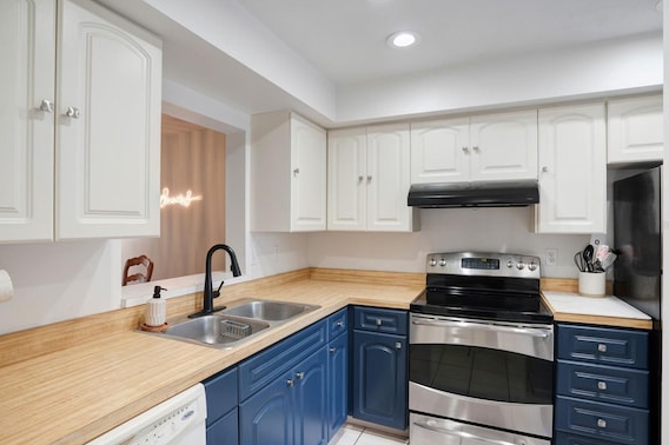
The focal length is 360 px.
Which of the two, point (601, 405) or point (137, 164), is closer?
point (137, 164)

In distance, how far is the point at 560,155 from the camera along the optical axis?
223 centimetres

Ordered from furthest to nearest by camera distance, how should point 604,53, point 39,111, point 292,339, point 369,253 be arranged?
point 369,253, point 604,53, point 292,339, point 39,111

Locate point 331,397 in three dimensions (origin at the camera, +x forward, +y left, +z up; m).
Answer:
(2.07, 0.02, -1.02)

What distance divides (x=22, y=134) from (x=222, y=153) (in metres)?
2.73

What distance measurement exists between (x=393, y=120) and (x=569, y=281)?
1.62 m

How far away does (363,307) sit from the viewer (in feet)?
7.54

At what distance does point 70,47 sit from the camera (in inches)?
42.6

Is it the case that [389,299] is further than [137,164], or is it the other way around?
[389,299]

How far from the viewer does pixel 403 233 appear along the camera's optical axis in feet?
9.41

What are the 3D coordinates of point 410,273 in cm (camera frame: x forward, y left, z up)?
(282, -60, -40)

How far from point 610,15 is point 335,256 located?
2.30 m

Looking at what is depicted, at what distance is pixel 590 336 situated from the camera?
6.09ft

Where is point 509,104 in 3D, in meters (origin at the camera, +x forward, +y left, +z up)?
(2.25, -1.09, 0.74)

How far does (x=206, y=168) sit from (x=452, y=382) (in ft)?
9.70

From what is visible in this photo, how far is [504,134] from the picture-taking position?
92.6 inches

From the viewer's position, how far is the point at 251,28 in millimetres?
1726

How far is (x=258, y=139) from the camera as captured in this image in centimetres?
244

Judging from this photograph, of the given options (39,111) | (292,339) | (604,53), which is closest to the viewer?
(39,111)

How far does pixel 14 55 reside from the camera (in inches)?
37.6

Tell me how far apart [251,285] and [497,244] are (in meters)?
1.78

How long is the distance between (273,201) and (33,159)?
145 centimetres

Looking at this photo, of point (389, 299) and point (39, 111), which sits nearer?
point (39, 111)
